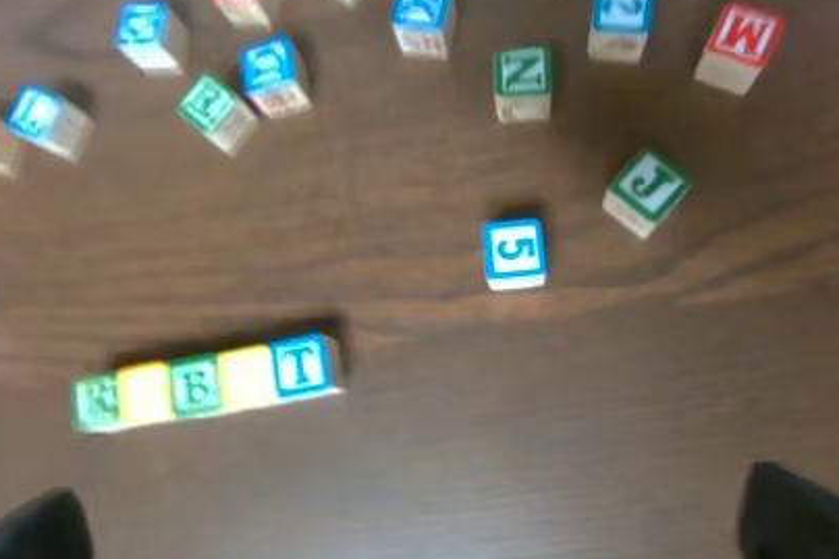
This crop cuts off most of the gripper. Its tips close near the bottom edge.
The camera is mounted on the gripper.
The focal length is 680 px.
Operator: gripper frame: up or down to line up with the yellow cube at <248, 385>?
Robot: Down
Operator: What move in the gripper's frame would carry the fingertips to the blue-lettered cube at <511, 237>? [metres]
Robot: 0.058 metres right, 0.049 metres down, 0.257 metres forward
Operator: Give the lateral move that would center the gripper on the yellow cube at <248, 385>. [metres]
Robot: 0.081 metres left
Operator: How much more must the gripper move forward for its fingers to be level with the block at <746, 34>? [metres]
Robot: Approximately 0.300 metres
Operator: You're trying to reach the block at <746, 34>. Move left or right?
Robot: Right
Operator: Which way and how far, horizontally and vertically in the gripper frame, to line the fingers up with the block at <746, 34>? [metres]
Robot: 0.180 metres right, 0.048 metres up
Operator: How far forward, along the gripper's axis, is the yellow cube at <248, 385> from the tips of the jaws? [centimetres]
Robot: Approximately 23.6 centimetres
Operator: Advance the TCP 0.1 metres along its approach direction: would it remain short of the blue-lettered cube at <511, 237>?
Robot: Yes
